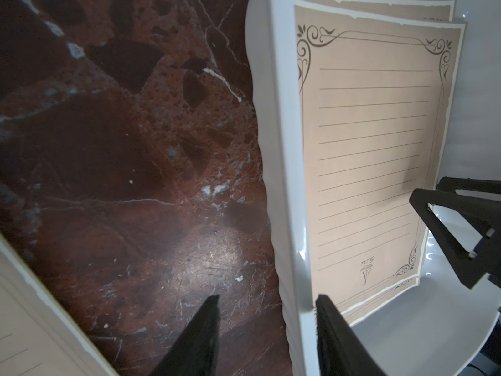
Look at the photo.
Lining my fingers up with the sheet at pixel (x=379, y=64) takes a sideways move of 0.09 m right.
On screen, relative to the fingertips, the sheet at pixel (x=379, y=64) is higher.
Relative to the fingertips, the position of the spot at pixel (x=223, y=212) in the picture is higher.
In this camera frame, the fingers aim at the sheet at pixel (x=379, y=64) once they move up.
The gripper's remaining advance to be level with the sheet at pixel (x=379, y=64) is 0.13 m.
